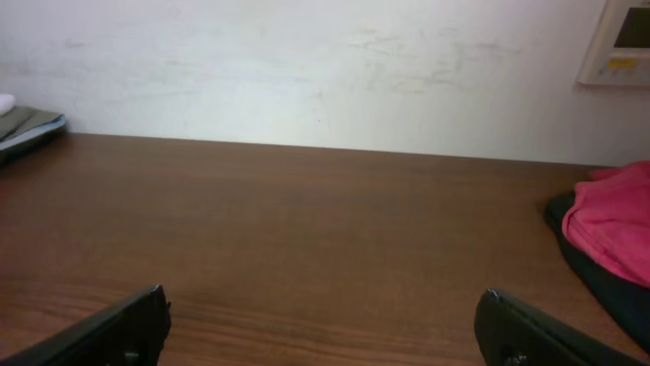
Of the two, the spot at pixel (504, 23) and the spot at pixel (71, 25), the farther is the spot at pixel (71, 25).
In the depth comparison of the spot at pixel (602, 138) and the spot at pixel (118, 125), the closer one is the spot at pixel (602, 138).
The spot at pixel (602, 138) and the spot at pixel (71, 25) sit about 0.96 metres from each other.
